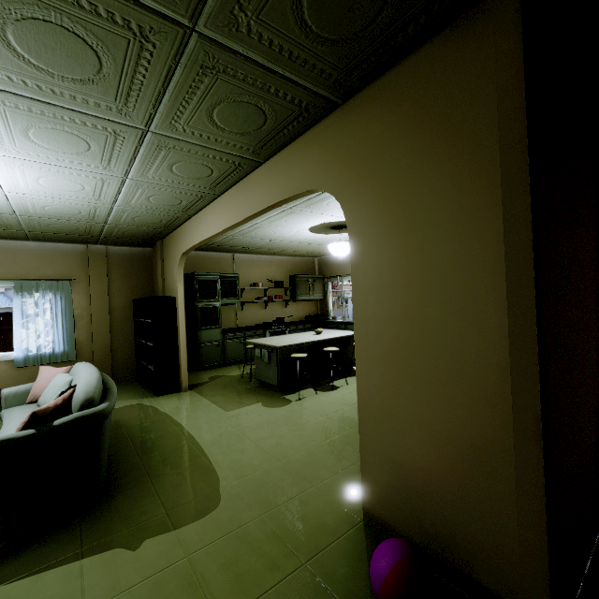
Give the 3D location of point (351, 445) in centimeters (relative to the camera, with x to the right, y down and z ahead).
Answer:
(53, 149, 304)

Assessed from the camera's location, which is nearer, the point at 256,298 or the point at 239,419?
the point at 239,419

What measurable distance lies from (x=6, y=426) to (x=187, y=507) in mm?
1983

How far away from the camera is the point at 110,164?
2686 millimetres

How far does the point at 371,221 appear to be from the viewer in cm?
187

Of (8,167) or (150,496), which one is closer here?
(150,496)

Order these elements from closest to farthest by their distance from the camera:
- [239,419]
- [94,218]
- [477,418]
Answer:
[477,418]
[239,419]
[94,218]

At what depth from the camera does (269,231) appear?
560 centimetres

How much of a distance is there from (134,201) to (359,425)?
357 cm

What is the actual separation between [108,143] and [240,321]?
5.90 m

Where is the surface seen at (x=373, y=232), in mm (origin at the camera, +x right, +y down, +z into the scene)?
(462, -416, 1860)

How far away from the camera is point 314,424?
3600 millimetres

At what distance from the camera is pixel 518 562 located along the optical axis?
1317mm

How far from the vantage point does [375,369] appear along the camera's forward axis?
1.89 meters

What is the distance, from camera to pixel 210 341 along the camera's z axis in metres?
6.94

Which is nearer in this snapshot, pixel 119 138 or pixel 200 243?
pixel 119 138

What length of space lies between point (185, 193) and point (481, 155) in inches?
121

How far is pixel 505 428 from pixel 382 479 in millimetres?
879

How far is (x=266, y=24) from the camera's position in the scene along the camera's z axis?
1.41 meters

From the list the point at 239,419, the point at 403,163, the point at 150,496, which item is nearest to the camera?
the point at 403,163

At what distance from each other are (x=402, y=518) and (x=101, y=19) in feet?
9.82

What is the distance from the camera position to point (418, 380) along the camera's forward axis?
1.66m

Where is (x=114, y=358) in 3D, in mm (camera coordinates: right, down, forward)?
(-3828, 1231, 6203)
